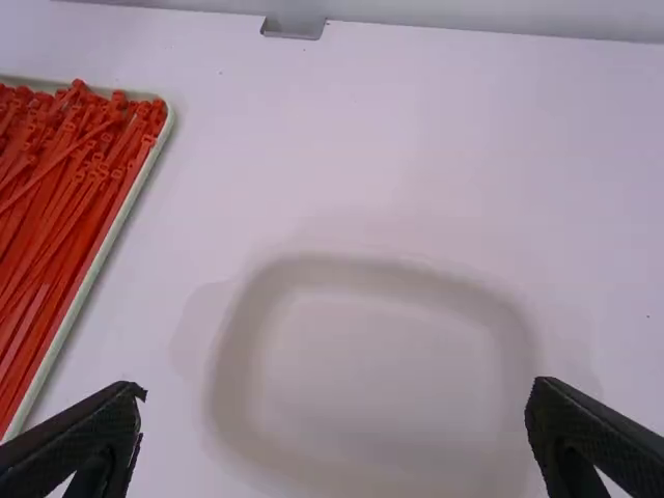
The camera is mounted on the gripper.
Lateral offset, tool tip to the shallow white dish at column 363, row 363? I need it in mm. right: 18 mm
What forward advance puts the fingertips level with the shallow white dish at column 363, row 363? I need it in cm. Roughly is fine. 14 cm
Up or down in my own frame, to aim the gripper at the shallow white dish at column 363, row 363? down
